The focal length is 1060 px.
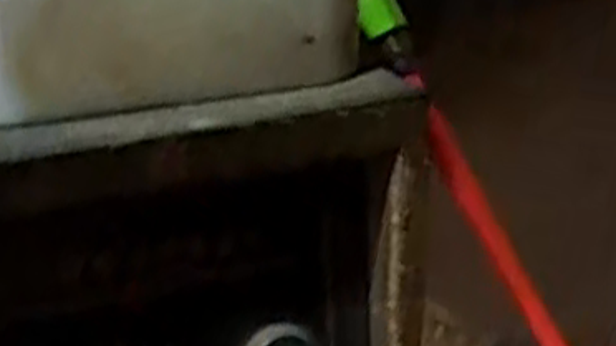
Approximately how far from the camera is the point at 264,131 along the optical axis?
36.8cm

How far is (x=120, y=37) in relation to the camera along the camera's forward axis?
0.371m

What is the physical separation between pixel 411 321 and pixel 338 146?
0.084 metres

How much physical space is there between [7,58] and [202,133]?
0.071 meters

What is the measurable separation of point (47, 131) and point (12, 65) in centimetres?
2.6

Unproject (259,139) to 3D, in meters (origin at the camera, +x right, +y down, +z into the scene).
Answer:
(-0.017, -0.012, 0.371)

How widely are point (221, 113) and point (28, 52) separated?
0.072 meters

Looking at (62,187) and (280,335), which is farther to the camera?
(280,335)

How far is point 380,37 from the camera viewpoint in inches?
19.30

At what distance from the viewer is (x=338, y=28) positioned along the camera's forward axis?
1.342 ft

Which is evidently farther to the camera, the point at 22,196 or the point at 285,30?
the point at 285,30

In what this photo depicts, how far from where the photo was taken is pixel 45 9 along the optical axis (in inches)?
13.61

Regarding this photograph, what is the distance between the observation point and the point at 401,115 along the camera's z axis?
38.3cm

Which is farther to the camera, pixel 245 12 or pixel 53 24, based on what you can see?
pixel 245 12

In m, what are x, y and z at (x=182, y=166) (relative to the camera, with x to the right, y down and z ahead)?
(-0.044, -0.002, 0.368)

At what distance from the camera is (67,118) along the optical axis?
0.370 metres

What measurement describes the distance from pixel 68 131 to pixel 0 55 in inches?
1.36

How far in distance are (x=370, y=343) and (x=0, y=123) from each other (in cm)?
18.0

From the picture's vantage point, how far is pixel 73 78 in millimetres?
364

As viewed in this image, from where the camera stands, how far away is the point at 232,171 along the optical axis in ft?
1.242

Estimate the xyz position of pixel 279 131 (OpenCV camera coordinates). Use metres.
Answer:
(-0.010, -0.014, 0.368)
